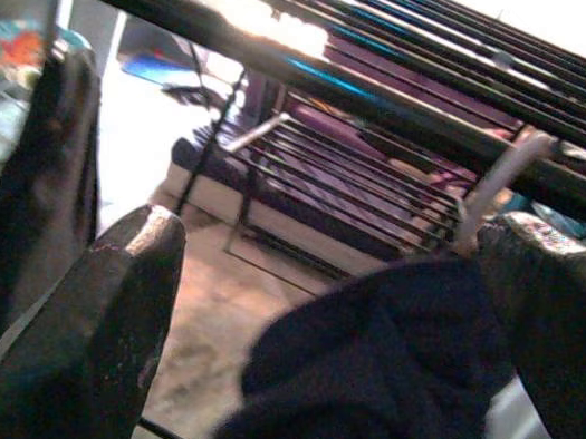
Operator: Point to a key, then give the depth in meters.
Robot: No key in view, so I can't say.
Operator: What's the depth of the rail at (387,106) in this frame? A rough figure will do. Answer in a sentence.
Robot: From the lens, the rail at (387,106) is about 0.22m away.
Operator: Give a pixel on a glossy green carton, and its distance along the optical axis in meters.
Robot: I can't answer that: there isn't a glossy green carton in the photo.
